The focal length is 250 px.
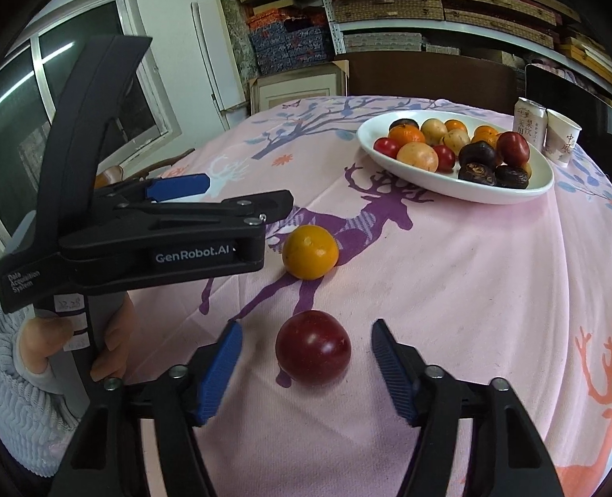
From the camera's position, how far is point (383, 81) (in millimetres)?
933

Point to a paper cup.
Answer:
[562,138]

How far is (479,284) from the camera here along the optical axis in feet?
0.448

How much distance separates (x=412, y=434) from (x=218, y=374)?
96 millimetres

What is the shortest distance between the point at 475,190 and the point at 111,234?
0.229 m

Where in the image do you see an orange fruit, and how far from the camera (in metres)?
(310, 251), 0.151 metres

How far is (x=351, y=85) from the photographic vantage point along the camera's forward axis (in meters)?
1.031

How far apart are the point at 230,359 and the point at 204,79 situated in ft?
5.085

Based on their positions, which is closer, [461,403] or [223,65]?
[461,403]

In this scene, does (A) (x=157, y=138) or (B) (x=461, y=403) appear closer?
(B) (x=461, y=403)

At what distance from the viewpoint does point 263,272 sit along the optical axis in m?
0.187

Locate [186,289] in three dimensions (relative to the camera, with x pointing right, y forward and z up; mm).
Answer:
(-102, 190, -34)

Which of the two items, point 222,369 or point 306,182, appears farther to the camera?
point 306,182

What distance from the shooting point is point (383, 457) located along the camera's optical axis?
0.263 feet

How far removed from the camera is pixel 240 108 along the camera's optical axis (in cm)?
137.0

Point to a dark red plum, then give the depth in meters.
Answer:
(313, 347), 0.103 meters

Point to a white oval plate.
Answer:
(544, 181)

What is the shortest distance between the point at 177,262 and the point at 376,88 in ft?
4.131

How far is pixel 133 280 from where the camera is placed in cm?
6.8

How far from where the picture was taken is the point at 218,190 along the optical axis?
12.22 inches

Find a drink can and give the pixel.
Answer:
(529, 115)

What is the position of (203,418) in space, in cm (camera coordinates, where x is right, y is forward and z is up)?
(-3.3, 5.9, -5.4)
